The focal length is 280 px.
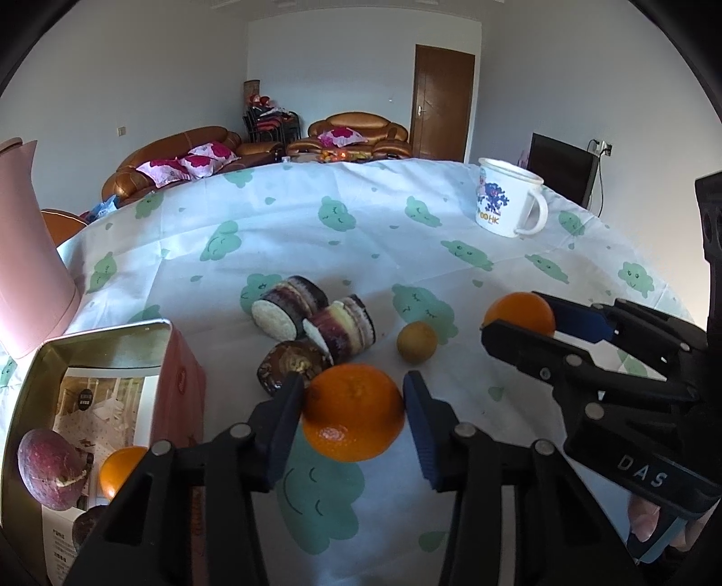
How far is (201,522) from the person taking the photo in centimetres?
8.8

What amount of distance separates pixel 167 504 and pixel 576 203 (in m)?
1.661

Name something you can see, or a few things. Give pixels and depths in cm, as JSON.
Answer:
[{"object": "tin", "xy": [181, 388], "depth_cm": 12.0}, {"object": "worktop", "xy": [451, 235], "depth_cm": 32.5}]

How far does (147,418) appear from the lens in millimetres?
129

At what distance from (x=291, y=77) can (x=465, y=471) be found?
15.383ft

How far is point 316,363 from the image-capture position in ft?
0.488

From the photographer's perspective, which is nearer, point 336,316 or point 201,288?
point 336,316

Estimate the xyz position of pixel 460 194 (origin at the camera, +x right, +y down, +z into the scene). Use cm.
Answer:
(17.2, -18.3, 39.2)

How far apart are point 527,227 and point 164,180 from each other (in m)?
2.342

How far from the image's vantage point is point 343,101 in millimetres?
3214

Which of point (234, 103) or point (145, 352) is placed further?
point (234, 103)

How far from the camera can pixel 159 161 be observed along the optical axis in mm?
1683

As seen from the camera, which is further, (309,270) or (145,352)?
(309,270)

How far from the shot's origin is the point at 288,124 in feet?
10.622

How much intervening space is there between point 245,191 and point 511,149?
9.948ft

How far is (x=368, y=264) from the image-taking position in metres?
0.262

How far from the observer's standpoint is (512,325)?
0.107 meters

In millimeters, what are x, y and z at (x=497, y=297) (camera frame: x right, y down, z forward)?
(134, -10, 232)
